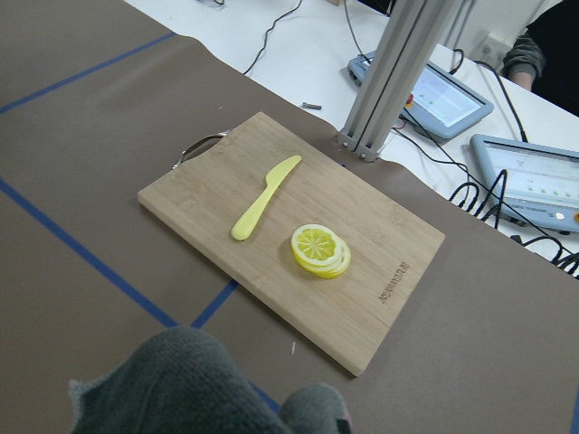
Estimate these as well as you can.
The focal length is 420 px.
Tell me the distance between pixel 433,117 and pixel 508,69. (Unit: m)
About 0.626 m.
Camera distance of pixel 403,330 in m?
About 0.481 m.
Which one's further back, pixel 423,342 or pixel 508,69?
Pixel 508,69.
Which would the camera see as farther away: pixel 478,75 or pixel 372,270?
Pixel 478,75.
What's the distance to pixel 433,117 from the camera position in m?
About 0.895 m.
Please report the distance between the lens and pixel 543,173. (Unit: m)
About 0.854 m.
